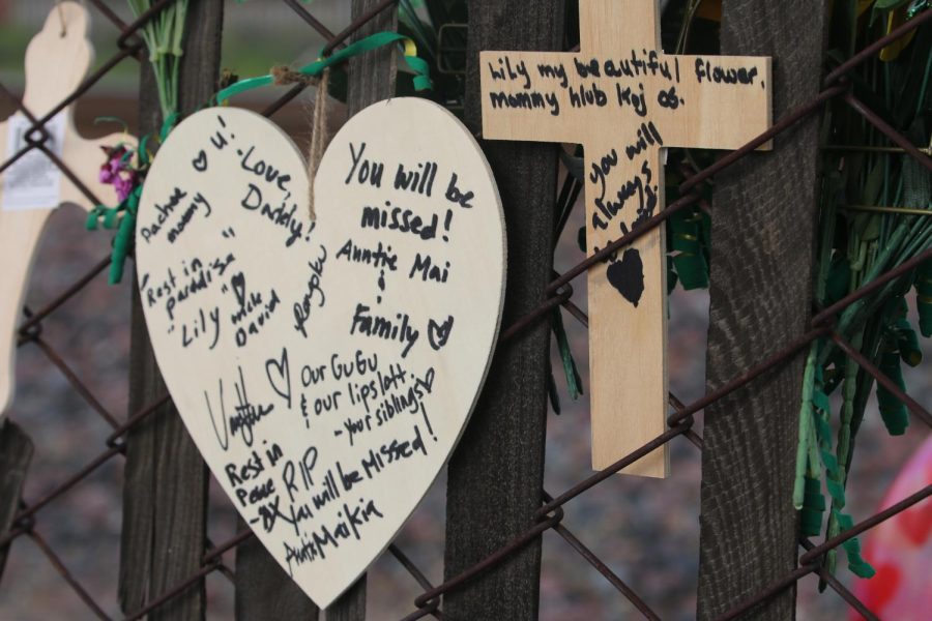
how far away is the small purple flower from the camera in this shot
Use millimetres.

1071 mm

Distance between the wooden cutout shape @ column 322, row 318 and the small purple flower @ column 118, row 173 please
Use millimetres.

198 mm

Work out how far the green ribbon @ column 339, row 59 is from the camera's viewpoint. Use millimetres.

971 mm

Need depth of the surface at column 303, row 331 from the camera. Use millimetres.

975 mm

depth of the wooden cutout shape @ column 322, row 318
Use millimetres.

967 mm

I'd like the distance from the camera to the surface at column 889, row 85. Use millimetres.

862 mm

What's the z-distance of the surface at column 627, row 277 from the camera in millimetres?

888 mm

